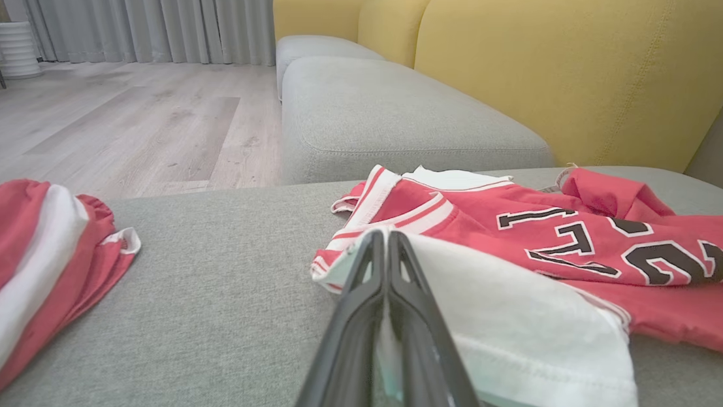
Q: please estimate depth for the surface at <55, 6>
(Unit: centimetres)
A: 270.2 cm.
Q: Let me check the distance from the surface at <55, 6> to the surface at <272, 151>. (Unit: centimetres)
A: 291.8 cm.
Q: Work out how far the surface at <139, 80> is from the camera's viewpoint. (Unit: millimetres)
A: 2369 mm.
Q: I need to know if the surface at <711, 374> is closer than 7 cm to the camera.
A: No.
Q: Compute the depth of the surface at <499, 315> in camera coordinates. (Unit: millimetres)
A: 114 mm.
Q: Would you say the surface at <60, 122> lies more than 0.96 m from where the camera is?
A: Yes.
